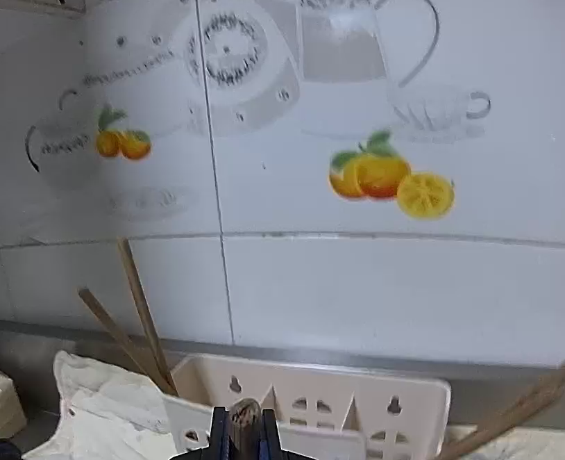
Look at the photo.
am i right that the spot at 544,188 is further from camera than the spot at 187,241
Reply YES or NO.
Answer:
NO.
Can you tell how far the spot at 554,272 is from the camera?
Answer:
~305 millimeters.
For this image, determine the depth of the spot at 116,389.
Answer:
~391 millimeters.
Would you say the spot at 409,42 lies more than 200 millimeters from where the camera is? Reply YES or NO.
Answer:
YES.
